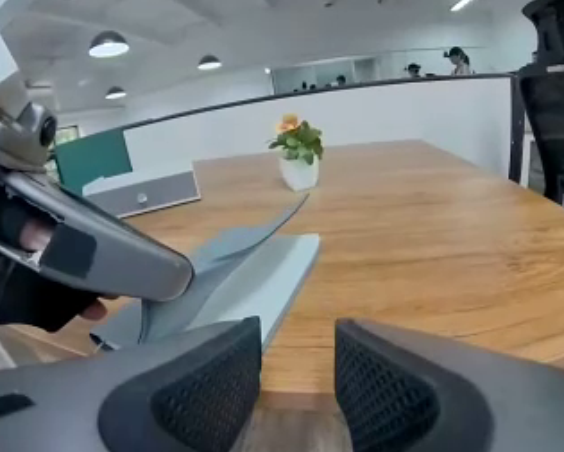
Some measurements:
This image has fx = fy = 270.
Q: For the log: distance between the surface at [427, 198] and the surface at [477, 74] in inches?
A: About 34.2 in, straight-line.
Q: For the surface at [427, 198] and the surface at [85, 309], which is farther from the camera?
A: It's the surface at [427, 198].
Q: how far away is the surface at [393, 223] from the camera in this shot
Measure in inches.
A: Close to 13.9 in.
